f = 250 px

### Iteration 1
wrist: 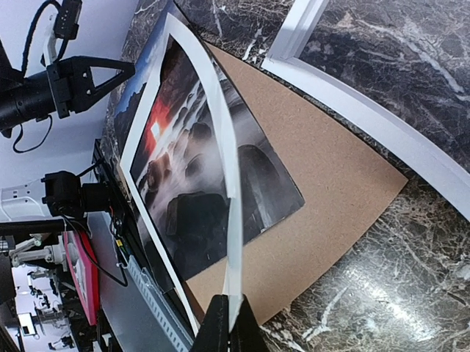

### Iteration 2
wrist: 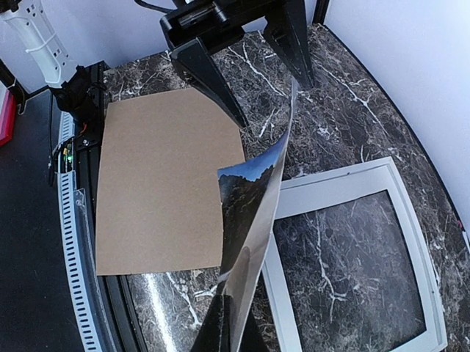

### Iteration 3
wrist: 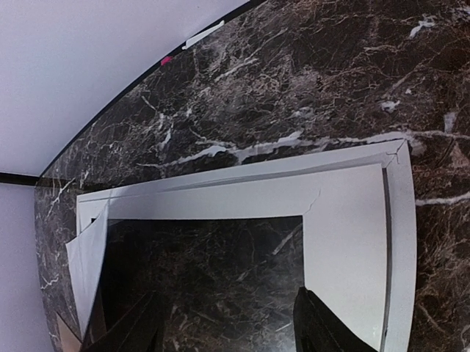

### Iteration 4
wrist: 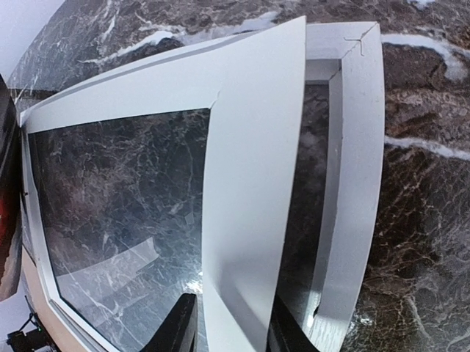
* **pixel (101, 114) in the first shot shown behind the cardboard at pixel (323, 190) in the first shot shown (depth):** 42.8 centimetres.
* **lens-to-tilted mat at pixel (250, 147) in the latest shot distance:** 10.1 centimetres.
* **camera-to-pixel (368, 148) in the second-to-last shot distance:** 13.0 centimetres.
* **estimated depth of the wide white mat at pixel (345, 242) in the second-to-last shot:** 14.4 centimetres.
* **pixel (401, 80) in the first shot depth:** 13.3 centimetres.
